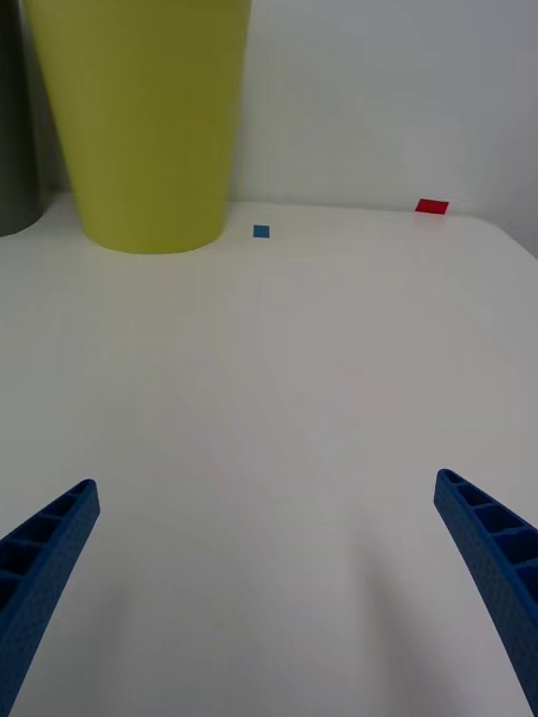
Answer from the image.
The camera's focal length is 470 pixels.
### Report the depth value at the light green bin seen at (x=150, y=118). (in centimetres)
38.9 cm

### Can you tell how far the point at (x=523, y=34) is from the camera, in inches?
20.6 in

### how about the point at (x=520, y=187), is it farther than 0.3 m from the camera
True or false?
True

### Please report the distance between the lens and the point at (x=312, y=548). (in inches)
8.8 in

